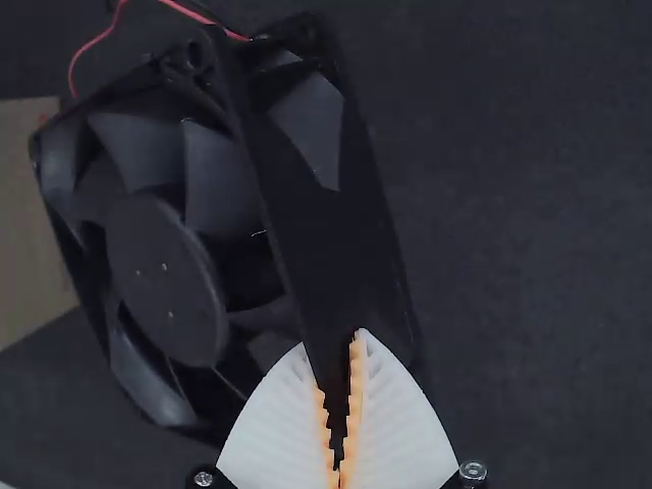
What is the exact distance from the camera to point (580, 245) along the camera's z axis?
246mm

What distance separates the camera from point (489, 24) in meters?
0.23

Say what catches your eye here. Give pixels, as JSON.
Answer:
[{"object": "cooling fan", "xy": [154, 285]}]

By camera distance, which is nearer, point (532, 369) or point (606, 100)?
point (606, 100)

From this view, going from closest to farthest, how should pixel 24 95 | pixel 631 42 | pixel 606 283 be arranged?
pixel 631 42 < pixel 606 283 < pixel 24 95

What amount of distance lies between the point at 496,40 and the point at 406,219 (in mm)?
97

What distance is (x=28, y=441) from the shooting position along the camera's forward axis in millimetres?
368

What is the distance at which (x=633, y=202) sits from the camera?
234 mm

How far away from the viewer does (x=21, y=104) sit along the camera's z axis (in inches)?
9.51

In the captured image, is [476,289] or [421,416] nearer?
[421,416]

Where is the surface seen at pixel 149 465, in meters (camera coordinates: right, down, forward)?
(-0.125, 0.141, 0.337)

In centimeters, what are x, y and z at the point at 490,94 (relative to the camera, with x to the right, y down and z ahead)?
(7.2, -7.4, 23.9)

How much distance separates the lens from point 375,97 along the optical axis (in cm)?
25.0

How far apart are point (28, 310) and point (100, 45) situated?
0.501 ft

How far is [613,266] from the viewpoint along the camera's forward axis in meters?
0.24

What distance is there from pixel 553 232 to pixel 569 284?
0.090 feet

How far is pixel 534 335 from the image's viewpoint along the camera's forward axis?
26.1 centimetres

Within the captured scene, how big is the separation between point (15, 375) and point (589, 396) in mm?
387
